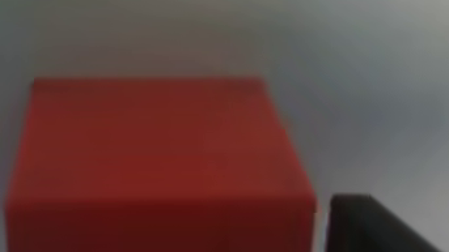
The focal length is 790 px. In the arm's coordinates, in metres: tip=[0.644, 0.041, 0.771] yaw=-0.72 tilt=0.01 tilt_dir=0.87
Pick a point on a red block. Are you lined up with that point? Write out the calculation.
Red block: at (161, 203)
Where the gripper would land: (146, 222)
Offset right in the picture ≈ 0.002 m
Offset up in the picture ≈ 0.016 m
Picture right, in the arm's axes = (cos(yaw), sin(yaw)) = (cos(-0.72), sin(-0.72)) = (0.752, -0.659)
Picture up, in the arm's axes = (-sin(yaw), cos(yaw)) = (0.659, 0.752)
Move = offset right * picture right + offset up * picture up = 0.002 * (0.752, -0.659) + 0.016 * (0.659, 0.752) = (0.012, 0.011) m
Goal = tip + move = (0.644, 0.041) + (0.012, 0.011) = (0.656, 0.052) m
Distance to move = sqrt(0.012^2 + 0.011^2) = 0.016 m
Lined up (within 0.02 m)? 0.016 < 0.02, so yes
